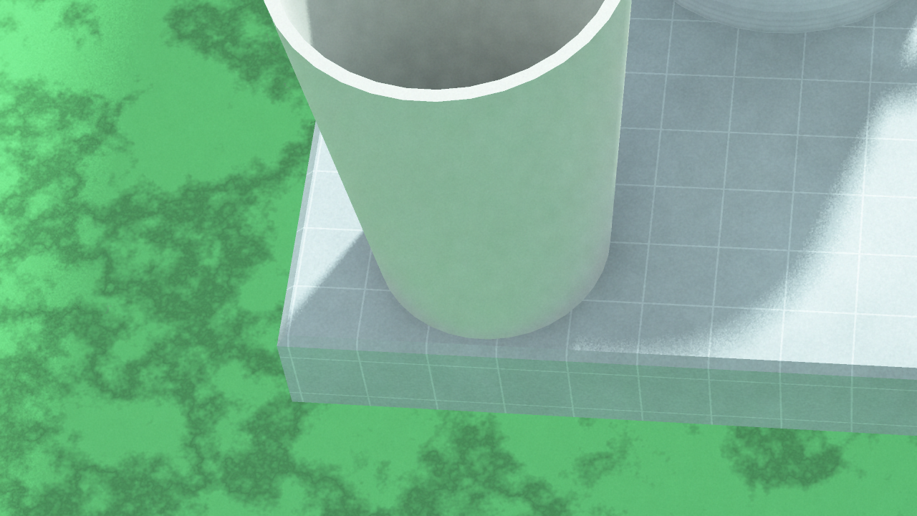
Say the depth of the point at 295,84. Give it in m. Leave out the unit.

1.760

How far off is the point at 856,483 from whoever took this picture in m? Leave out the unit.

1.596

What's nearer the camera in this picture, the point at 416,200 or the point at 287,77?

point at 416,200

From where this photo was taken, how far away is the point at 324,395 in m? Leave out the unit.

0.790

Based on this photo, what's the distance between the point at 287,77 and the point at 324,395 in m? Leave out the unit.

0.983

